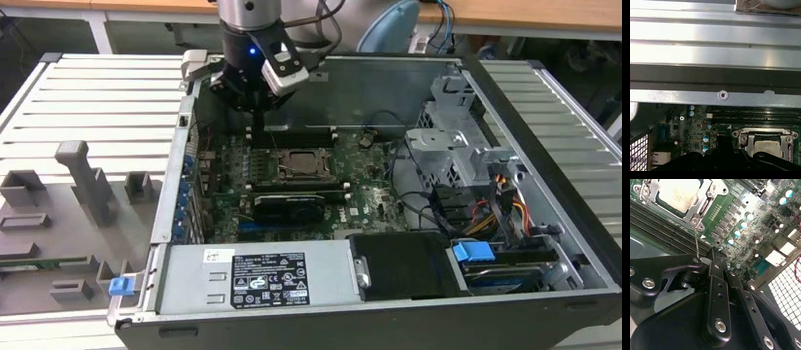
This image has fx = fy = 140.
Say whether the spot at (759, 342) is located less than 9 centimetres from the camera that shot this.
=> yep
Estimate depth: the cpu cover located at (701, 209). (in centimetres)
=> 17.9
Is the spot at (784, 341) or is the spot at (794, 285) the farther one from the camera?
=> spot at (794, 285)
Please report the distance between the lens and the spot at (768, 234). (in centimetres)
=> 20.3
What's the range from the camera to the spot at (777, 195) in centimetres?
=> 17.6
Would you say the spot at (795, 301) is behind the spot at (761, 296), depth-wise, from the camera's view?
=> yep
